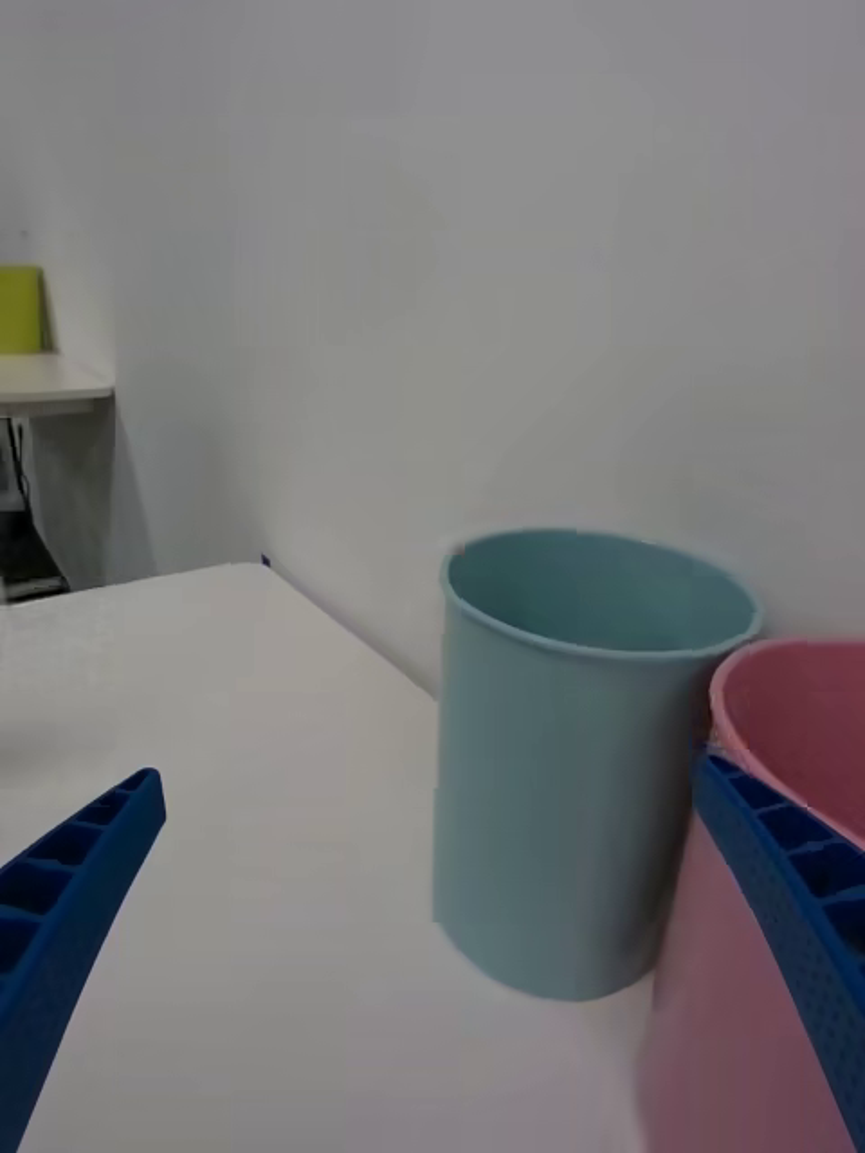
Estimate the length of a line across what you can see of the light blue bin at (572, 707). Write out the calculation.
Actual size ≈ 26.6 cm
Edge pixels: (483, 970), (620, 537)
Apparent size = √((620 − 483)² + (970 − 537)²) = 454 px
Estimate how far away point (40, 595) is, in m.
2.60
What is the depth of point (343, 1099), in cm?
33.6
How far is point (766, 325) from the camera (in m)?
0.36
